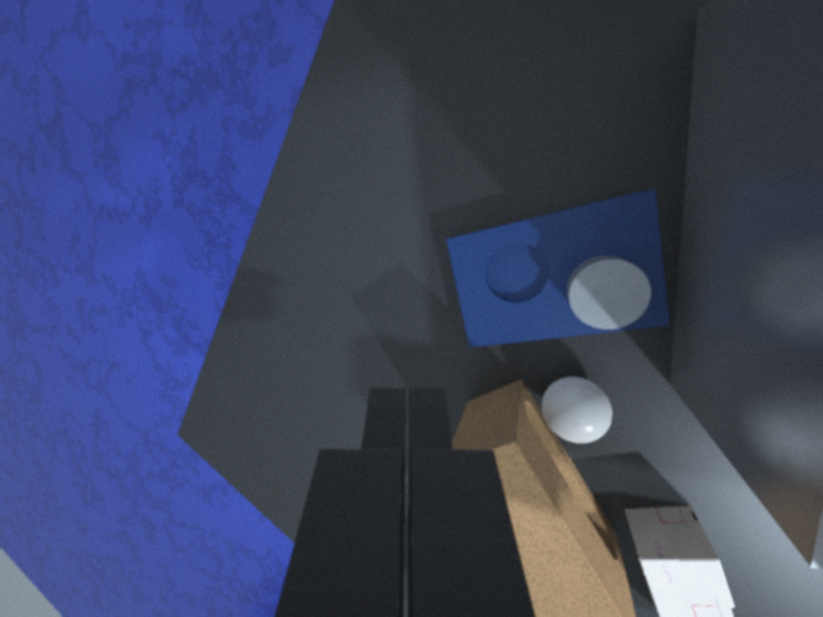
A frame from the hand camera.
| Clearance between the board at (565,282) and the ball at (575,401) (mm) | 27 |
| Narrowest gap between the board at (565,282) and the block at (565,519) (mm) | 33 |
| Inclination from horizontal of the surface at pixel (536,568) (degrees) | 0 |
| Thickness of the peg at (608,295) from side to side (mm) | 38 |
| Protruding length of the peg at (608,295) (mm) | 19 |
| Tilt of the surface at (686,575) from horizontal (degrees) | 0 |
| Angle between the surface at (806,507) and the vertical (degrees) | 0 |
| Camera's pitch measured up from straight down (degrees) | 25 |
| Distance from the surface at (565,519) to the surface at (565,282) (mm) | 131 |
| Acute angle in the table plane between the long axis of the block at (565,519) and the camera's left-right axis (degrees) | 56 |
